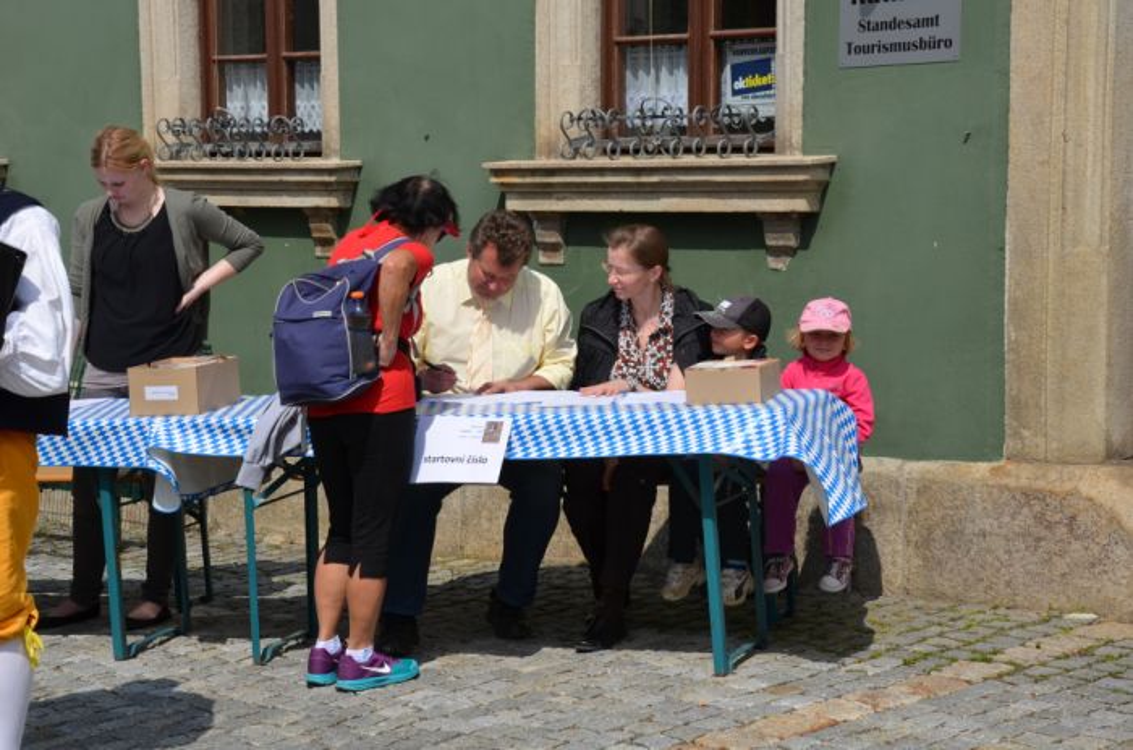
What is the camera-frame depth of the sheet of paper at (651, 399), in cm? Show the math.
Edge pixels: (616, 398), (685, 397)
Actual size parallel to the image plane ≈ 23.1 cm
Apparent size = √((685 - 616)² + (398 - 397)²) = 69 px
Focal length ≈ 1950 px
Distance = focal length · actual size / apparent size = 1950 · 23.1 / 69 = 652.8 cm
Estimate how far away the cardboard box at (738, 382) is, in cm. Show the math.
Edge pixels: (684, 384), (779, 380)
Actual size parallel to the image plane ≈ 30.1 cm
Apparent size = √((779 - 684)² + (384 - 380)²) = 95 px
Distance = focal length · actual size / apparent size = 1950 · 30.1 / 95 = 617.8 cm
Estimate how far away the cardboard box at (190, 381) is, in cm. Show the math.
Edge pixels: (128, 390), (240, 382)
Actual size parallel to the image plane ≈ 37.9 cm
Apparent size = √((240 - 128)² + (390 - 382)²) = 112 px
Distance = focal length · actual size / apparent size = 1950 · 37.9 / 112 = 659.9 cm
